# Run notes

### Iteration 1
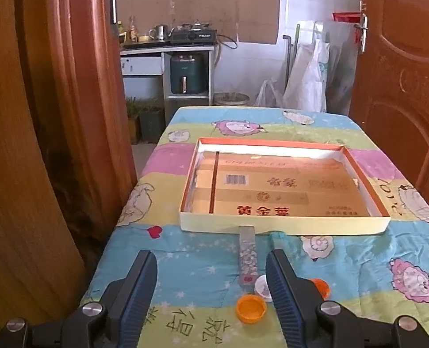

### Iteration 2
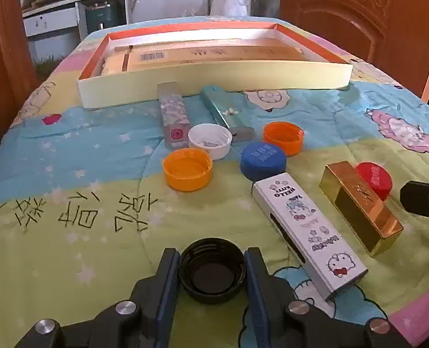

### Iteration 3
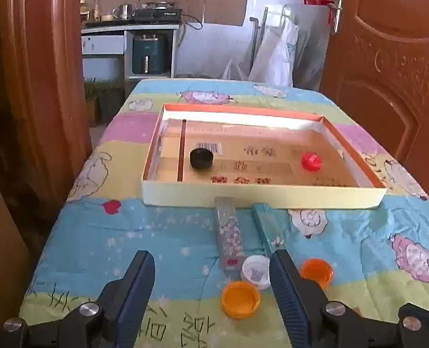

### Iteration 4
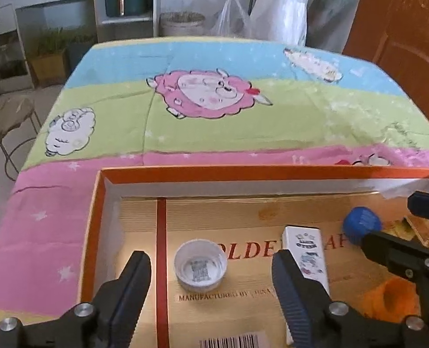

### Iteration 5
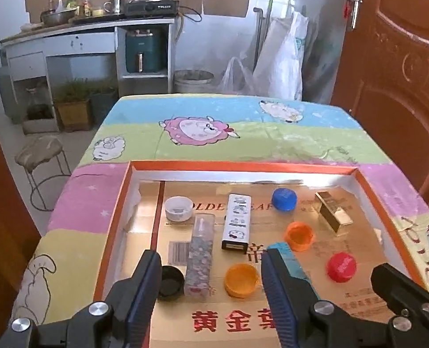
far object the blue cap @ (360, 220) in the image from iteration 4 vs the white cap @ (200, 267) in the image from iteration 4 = the blue cap
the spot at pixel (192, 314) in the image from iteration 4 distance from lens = 13 cm
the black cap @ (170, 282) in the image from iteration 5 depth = 21 cm
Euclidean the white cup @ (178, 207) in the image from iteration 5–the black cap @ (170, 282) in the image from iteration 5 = 9 cm
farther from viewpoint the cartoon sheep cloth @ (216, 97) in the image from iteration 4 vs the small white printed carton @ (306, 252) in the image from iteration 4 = the cartoon sheep cloth
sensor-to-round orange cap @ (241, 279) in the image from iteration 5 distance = 22 cm
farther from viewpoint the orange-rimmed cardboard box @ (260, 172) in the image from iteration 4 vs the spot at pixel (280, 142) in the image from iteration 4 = the spot at pixel (280, 142) in the image from iteration 4
